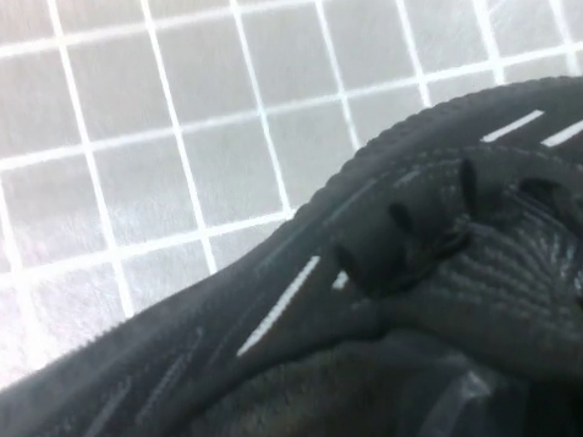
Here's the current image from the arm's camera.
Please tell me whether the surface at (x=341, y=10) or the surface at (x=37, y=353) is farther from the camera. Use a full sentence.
Depth comparison of the surface at (x=341, y=10) and the surface at (x=37, y=353): the farther is the surface at (x=341, y=10).
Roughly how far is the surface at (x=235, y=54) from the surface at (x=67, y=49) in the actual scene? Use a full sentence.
The surface at (x=67, y=49) lies at a distance from the surface at (x=235, y=54) of about 0.073 meters.
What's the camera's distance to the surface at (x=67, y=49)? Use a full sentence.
From the lens, the surface at (x=67, y=49) is about 0.329 meters away.
